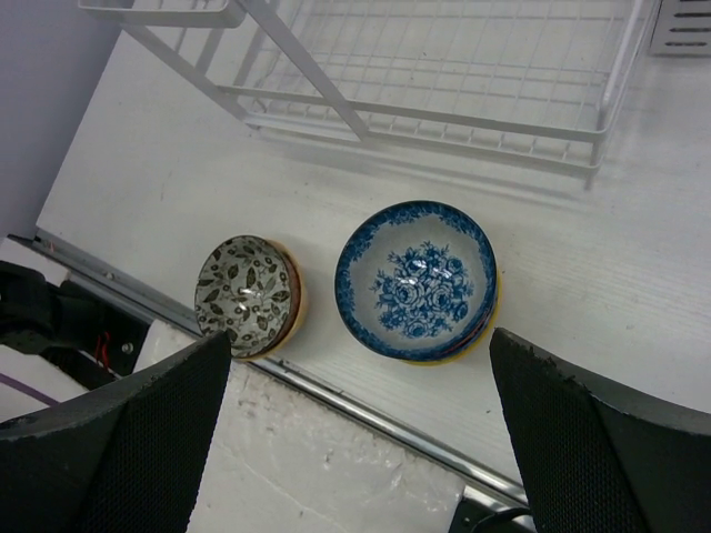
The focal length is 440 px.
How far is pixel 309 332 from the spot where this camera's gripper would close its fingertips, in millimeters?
307

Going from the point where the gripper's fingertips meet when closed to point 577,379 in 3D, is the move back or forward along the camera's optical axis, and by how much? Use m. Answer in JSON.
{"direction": "back", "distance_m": 0.053}

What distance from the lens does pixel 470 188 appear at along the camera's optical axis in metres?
0.411

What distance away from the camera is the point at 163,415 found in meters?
0.098

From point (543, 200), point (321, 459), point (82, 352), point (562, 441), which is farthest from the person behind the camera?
point (82, 352)

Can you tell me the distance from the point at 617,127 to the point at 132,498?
0.422m

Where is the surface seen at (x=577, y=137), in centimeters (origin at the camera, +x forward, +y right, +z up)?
(28.1, 13.8, 8.8)

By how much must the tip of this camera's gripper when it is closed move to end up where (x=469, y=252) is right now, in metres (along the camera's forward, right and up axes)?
(0.170, 0.078, 0.033)

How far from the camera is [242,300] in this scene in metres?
0.457

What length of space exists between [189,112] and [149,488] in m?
0.609

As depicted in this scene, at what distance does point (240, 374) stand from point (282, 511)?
14.1 cm

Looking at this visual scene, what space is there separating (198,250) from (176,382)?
0.465m

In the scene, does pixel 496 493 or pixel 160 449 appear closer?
pixel 160 449

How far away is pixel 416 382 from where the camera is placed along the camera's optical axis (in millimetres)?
394

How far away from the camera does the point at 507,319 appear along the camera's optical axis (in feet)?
1.226

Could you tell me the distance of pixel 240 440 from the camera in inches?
17.66

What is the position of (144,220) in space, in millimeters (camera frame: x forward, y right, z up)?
(591, -299, 72)

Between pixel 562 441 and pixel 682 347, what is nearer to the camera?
pixel 562 441

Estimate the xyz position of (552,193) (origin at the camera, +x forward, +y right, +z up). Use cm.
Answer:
(38.0, 16.5, 7.0)

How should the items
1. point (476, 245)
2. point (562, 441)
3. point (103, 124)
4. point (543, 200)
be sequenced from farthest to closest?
1. point (103, 124)
2. point (543, 200)
3. point (476, 245)
4. point (562, 441)

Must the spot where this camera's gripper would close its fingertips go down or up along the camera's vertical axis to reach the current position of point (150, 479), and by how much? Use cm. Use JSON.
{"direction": "down", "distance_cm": 2.6}

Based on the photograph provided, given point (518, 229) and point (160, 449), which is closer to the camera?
point (160, 449)

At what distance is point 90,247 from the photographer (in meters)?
0.630

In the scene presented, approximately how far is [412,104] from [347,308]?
0.829ft

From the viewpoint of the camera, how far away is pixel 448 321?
326 millimetres

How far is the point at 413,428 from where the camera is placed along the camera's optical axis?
38.7cm

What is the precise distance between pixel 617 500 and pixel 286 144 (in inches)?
19.67
